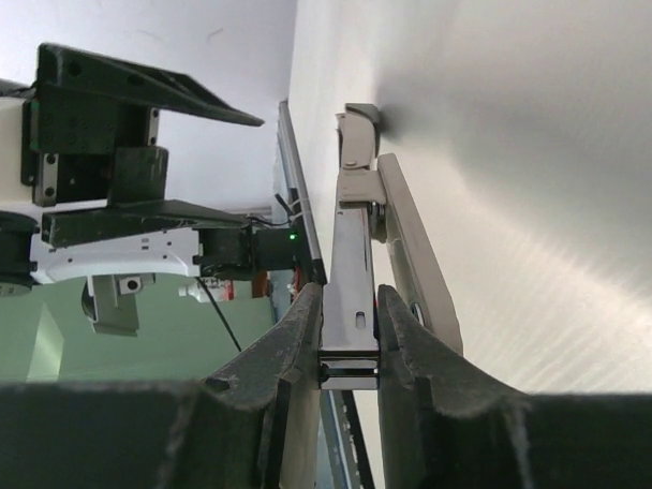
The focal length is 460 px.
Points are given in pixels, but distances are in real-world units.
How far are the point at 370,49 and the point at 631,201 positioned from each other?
0.273 m

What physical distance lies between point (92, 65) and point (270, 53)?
21.93 inches

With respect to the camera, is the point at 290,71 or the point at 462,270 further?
the point at 290,71

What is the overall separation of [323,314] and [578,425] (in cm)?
9.5

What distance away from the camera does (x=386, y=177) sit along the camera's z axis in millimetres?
204

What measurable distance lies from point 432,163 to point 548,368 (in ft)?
0.440

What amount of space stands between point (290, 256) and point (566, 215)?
1.707 feet

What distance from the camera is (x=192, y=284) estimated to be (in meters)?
1.214

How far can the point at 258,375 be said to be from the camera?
7.9cm

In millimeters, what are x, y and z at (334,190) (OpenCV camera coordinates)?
(9, -59, 505)

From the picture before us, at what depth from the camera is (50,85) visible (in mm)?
262

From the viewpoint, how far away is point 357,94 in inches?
15.86

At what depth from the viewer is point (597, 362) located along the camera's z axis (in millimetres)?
152

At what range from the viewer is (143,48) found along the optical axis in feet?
2.407

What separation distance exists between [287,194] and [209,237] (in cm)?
21.2

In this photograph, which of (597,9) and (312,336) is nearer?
(312,336)

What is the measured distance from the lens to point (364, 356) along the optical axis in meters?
0.119

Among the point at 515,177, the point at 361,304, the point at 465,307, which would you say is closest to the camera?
the point at 361,304

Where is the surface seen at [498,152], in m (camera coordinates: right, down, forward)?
(0.077, -0.041, 0.202)

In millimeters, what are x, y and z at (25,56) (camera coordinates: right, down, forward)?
(-451, -283, 714)

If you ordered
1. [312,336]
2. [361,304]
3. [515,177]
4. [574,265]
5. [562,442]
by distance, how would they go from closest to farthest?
[562,442]
[312,336]
[361,304]
[574,265]
[515,177]

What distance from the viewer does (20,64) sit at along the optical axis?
0.723 meters

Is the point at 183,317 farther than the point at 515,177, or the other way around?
the point at 183,317
